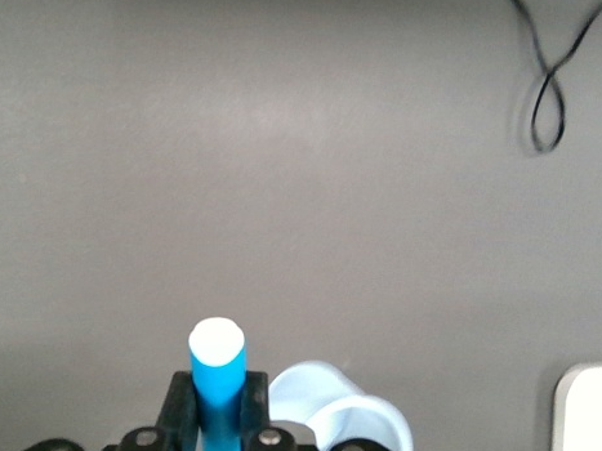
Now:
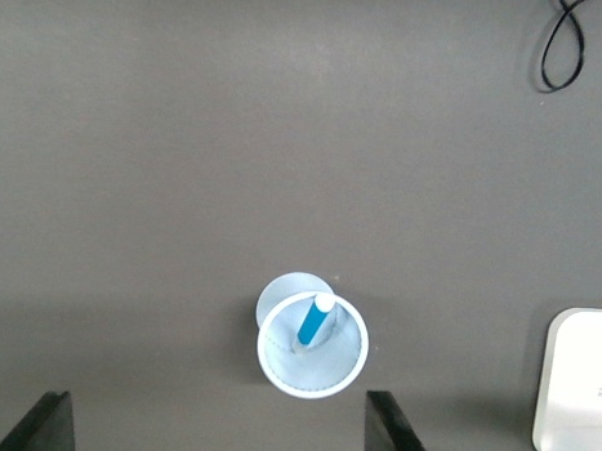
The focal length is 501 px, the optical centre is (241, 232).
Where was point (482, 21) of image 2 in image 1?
[472, 83]
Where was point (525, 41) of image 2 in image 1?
[512, 103]
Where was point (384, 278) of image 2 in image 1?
[395, 359]
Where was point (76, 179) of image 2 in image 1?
[38, 278]
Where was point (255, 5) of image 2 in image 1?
[243, 69]
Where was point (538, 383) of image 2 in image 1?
[550, 450]
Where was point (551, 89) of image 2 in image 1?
[540, 151]
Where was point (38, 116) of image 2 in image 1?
out of view
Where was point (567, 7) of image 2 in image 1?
[549, 71]
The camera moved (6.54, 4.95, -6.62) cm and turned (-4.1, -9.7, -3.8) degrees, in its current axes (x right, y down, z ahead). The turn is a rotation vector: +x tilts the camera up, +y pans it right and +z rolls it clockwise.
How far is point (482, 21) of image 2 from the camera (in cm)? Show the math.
In image 1: (472, 83)
Lens distortion: small
Corrected for the turn = (472, 83) rotated by (4.1, 9.7, 3.8) degrees = (605, 46)
Parallax in x = 605 − 482 = 123 px
Pixels from centre = 605 − 241 = 364 px
Depth = (focal length × move right − pixels from centre × move ahead) ÷ parallax = (501 × 6.54 − 364 × (-6.62)) ÷ 123 = (3276.54 − (-2409.68)) ÷ 123 = 5686.22 ÷ 123 = 46.2 cm
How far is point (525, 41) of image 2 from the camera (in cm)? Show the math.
In image 1: (512, 103)
Lens distortion: small
Corrected for the turn = (512, 103) rotated by (4.1, 9.7, 3.8) degrees = (653, 70)
Parallax in x = 653 − 525 = 128 px
Pixels from centre = 653 − 241 = 412 px
Depth = (focal length × move right − pixels from centre × move ahead) ÷ parallax = (501 × 6.54 − 412 × (-6.62)) ÷ 128 = (3276.54 − (-2727.44)) ÷ 128 = 6003.98 ÷ 128 = 46.9 cm
